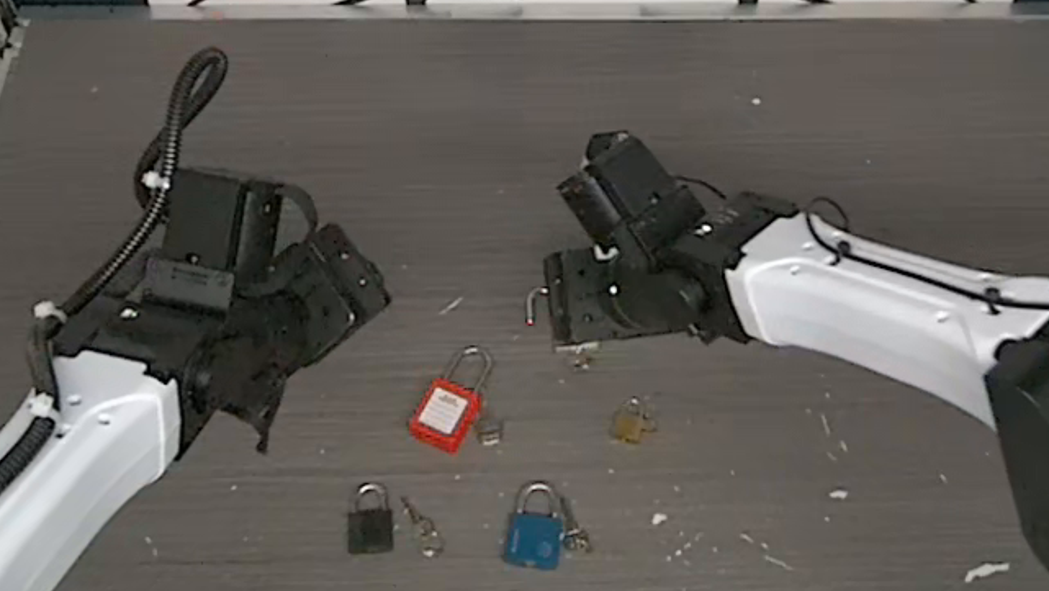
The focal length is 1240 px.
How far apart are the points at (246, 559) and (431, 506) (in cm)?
13.8
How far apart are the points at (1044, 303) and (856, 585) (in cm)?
39.9
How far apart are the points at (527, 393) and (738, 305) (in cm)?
32.5
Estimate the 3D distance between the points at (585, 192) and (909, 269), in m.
0.23
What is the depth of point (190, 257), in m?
0.67
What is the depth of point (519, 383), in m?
0.99
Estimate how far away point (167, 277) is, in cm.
67.1
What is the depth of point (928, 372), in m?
0.58
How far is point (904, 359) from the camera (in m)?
0.61
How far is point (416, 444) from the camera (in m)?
0.95
